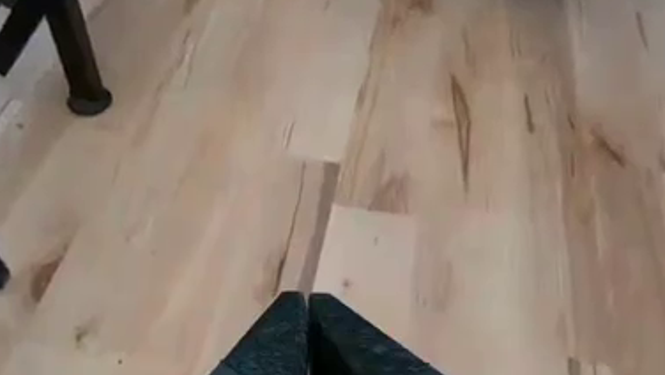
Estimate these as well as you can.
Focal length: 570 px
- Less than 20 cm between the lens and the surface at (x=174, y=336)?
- No.
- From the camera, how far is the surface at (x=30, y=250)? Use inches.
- Approximately 11.3 in.
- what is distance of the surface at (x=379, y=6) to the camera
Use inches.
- Approximately 17.7 in.
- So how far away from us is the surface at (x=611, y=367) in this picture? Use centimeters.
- Approximately 26.1 cm.
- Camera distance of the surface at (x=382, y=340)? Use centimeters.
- Approximately 8.4 cm.
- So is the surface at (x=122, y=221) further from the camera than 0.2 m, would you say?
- Yes.
